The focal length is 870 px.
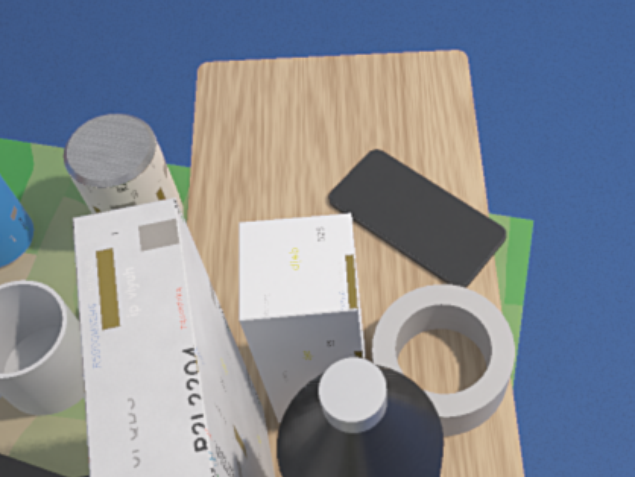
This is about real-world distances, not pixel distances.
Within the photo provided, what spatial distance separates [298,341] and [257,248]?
6.6 centimetres

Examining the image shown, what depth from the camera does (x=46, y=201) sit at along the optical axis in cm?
84.0

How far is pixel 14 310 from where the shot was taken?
0.73 metres

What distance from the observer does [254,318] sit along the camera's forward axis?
541 mm

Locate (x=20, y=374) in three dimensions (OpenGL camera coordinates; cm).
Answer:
(-21.4, -9.9, -66.2)

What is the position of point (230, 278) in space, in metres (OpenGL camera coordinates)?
(-0.076, -0.035, -0.780)

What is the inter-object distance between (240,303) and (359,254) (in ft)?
0.82

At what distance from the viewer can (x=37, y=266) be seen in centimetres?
80.5

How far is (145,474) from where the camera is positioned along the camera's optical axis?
1.234 feet

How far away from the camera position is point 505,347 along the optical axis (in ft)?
2.21

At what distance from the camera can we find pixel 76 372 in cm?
71.1

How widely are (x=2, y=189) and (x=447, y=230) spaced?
378 mm

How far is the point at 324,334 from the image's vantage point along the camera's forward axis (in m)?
0.57
